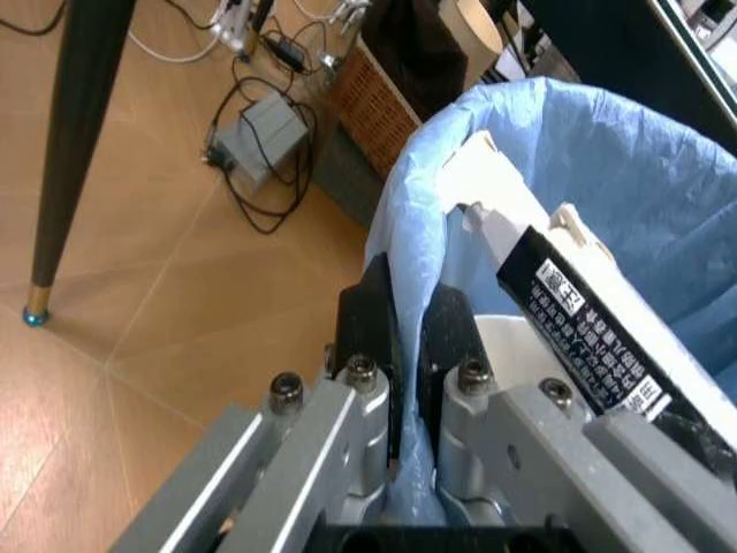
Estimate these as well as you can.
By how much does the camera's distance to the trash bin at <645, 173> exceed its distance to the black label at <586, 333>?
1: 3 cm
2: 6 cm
2
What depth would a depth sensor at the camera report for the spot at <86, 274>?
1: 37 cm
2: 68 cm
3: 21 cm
2
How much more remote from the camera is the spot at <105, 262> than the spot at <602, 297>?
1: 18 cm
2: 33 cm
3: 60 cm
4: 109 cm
3
